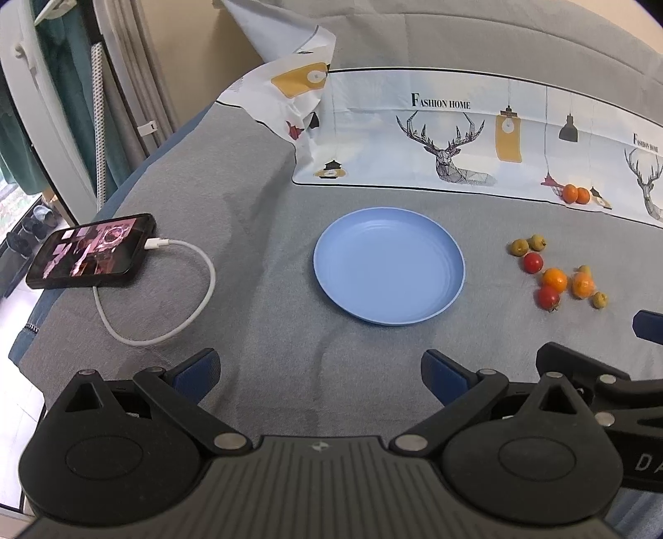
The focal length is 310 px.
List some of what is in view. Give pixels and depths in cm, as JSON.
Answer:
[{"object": "bed", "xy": [249, 232], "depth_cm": 36.4}]

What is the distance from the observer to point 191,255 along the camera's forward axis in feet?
0.882

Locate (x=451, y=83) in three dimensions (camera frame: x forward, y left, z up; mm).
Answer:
(493, -256, 387)

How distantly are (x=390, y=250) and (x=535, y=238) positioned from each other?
9.48 inches

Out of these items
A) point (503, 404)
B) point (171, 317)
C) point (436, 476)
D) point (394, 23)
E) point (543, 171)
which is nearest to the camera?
point (436, 476)

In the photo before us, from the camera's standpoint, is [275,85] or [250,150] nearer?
[250,150]

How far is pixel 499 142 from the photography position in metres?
0.536

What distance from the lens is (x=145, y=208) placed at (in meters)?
0.270

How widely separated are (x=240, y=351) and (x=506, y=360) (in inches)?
12.10

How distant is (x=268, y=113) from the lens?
456mm

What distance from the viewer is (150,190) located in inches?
11.25

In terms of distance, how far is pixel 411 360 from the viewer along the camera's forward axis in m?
0.315

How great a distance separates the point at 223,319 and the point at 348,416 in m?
0.161

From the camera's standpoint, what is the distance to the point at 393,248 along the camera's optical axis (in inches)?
16.22

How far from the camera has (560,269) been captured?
372 millimetres

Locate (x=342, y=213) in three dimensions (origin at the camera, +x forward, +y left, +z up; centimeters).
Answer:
(48.6, -3.0, 10.2)

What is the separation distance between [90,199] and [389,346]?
1.015 m

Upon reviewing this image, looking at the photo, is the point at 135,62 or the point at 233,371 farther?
the point at 135,62
